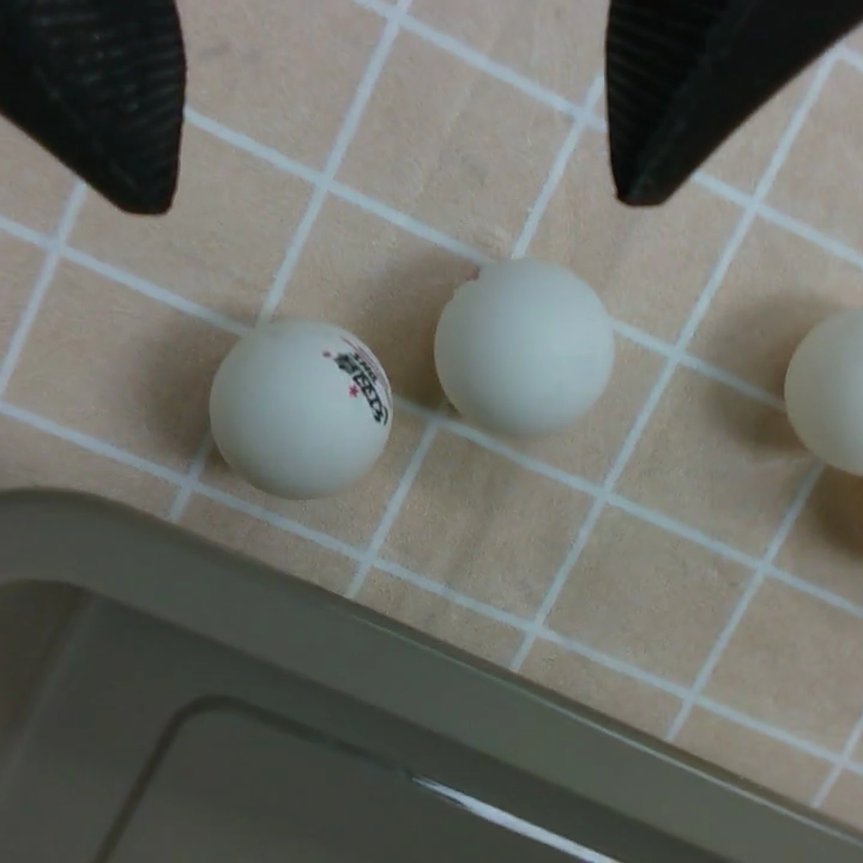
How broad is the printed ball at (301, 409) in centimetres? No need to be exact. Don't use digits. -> Four centimetres
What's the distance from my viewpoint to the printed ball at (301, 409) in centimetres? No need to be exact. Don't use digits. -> Twenty-two centimetres
